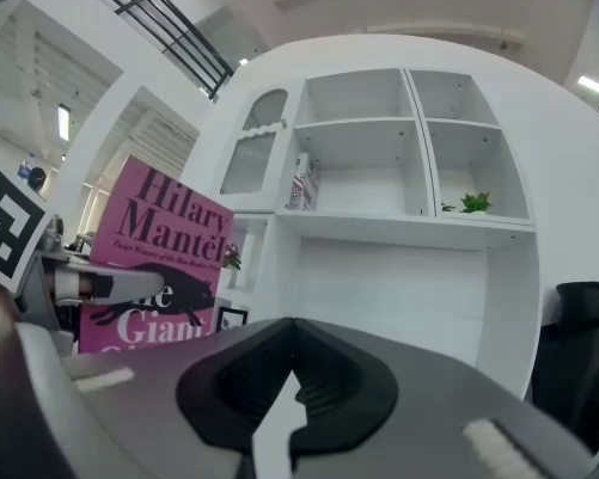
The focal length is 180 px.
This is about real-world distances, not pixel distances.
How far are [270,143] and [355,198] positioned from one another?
374 mm

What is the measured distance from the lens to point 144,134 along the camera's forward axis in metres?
1.712

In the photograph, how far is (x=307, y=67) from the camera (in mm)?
1161

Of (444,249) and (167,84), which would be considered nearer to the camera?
(444,249)

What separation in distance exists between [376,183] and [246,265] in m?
0.637

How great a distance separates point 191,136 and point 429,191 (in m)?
2.283

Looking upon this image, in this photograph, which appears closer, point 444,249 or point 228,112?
point 444,249

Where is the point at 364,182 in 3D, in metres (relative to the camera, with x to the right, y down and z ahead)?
(0.258, -0.227, 0.678)

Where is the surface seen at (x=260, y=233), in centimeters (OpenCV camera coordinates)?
(-16.0, -2.4, 71.9)

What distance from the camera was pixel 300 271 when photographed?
703 mm

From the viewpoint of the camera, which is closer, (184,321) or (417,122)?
(184,321)

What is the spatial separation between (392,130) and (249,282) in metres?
0.778

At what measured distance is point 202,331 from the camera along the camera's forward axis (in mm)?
219

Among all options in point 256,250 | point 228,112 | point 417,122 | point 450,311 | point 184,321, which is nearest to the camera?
point 184,321

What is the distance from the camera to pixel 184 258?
0.644ft

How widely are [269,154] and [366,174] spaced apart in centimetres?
39.3

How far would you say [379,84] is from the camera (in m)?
0.566

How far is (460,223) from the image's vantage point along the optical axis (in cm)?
33.0

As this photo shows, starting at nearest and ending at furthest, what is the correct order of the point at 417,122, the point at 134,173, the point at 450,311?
the point at 134,173 < the point at 417,122 < the point at 450,311

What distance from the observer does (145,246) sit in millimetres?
154

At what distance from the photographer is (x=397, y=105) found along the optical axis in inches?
25.22

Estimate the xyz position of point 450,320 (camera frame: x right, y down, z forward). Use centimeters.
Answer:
(49.2, 26.9, 46.9)

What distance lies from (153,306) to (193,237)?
0.311ft
